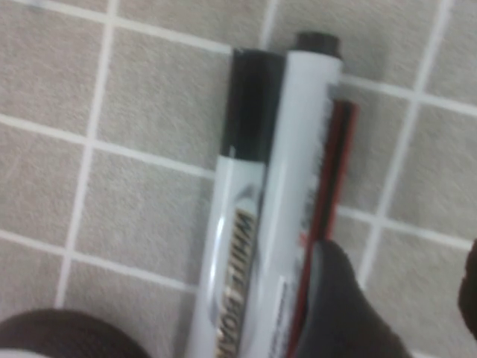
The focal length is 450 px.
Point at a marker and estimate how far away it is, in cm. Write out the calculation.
Position in the image: (257, 70)
Endpoints: (212, 202), (260, 209)
Size in pixels = √((260 - 212)² + (209 - 202)²) = 49 px
Physical size ≈ 1.6 cm
Distance = focal length · physical size / size in pixels = 450 · 1.6 / 49 = 14.7 cm
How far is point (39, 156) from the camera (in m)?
0.170
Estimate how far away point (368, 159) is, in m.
0.153
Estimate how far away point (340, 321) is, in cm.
7.6
